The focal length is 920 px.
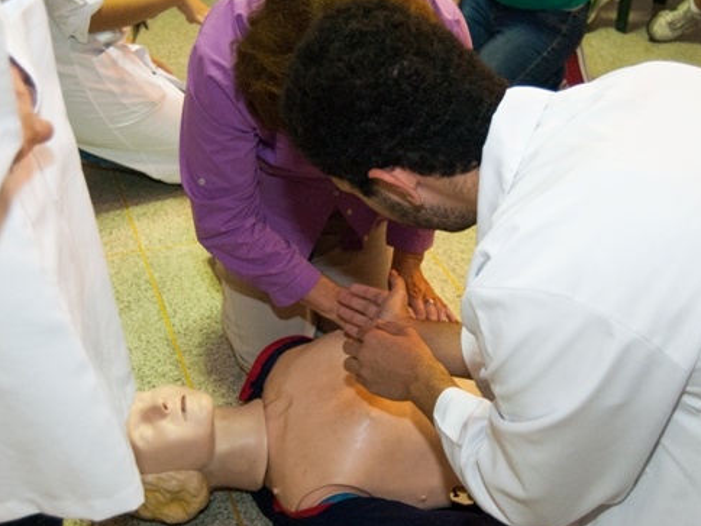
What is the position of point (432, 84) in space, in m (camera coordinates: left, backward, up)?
(-0.09, -1.02, 0.20)

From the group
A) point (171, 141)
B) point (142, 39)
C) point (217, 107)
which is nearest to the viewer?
point (217, 107)

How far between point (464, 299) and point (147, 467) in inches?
28.1

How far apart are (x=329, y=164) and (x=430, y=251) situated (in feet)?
3.71

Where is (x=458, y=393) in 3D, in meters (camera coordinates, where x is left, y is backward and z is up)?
(-0.14, -1.17, -0.17)

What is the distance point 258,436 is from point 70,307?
79cm

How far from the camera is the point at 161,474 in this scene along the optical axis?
1.49 metres

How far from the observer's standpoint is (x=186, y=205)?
95.8 inches

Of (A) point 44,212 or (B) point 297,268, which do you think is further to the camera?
(B) point 297,268

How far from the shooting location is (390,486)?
1.49 m

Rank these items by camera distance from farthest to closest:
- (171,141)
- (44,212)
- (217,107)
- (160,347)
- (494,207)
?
(171,141) > (160,347) > (217,107) > (494,207) > (44,212)

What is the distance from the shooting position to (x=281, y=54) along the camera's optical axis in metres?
1.29

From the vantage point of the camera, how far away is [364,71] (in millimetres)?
1018

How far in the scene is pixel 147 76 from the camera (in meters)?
2.39

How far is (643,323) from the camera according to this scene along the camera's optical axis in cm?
85

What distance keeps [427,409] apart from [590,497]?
288 millimetres

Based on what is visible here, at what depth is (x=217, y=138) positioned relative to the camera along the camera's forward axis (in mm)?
1520

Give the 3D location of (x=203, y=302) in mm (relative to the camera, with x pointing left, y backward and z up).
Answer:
(331, -2095, -88)

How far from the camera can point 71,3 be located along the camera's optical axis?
6.79 ft

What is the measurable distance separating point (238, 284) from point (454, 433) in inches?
32.2

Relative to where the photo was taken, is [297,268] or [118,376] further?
[297,268]

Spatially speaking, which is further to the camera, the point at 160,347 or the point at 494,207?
the point at 160,347

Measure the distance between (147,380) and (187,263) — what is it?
0.42m
